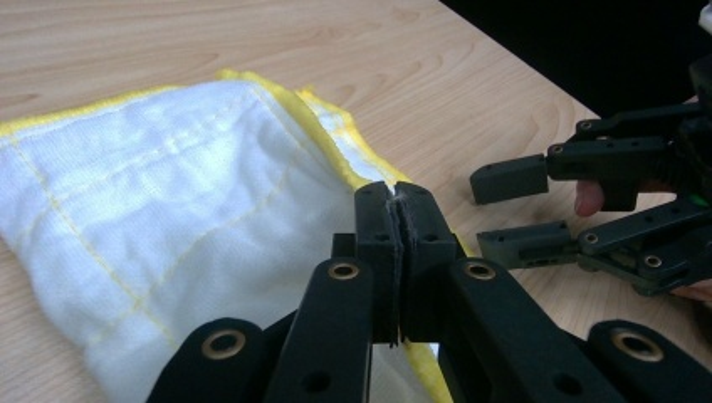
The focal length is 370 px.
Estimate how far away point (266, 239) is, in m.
0.158
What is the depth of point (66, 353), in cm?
11.9
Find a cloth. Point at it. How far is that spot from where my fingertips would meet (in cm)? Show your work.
Where the fingertips would meet: at (387, 226), depth ≈ 11.4 cm
Cloth: at (167, 193), depth ≈ 15.8 cm
Ahead = object depth - fingertip depth = 15.8 - 11.4 = 4.4 cm
Right of the fingertips ≈ -9.2 cm
Down from the fingertips ≈ -1.1 cm
Straight-line distance = √(ahead² + right² + down²) = √(4.4² + (-9.2)² + (-1.1)²) = 10.3 cm
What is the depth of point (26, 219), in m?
0.136
